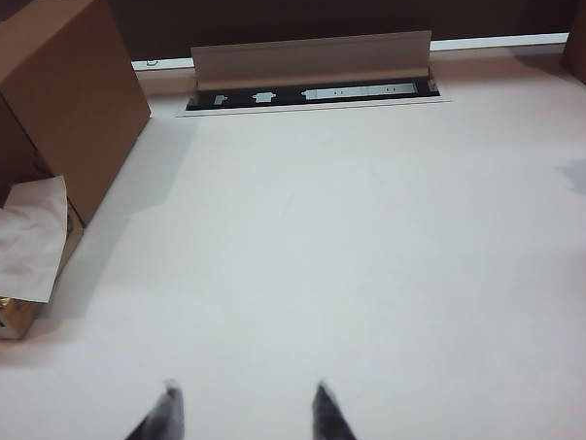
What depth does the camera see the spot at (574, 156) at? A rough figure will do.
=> roughly 520 mm
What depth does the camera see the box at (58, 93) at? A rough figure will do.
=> roughly 449 mm
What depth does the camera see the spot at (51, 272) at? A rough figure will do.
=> roughly 398 mm
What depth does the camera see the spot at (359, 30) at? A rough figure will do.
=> roughly 704 mm
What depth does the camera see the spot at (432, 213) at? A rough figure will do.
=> roughly 471 mm
